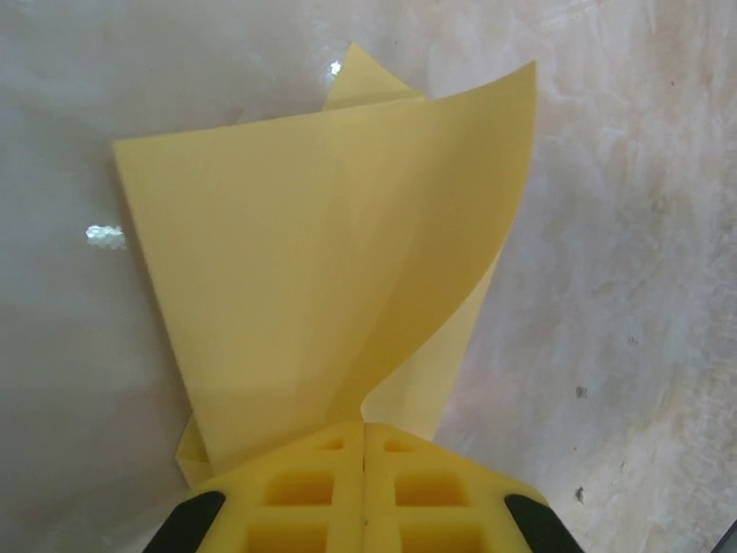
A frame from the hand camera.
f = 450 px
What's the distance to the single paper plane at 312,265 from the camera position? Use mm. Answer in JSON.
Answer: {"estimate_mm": 97}
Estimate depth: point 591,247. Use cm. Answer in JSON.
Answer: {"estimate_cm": 18}
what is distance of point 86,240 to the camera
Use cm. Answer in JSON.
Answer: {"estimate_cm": 7}
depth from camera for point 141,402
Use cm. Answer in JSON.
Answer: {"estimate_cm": 8}
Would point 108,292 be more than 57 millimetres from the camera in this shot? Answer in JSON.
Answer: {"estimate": true}
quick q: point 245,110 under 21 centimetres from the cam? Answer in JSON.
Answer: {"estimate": true}
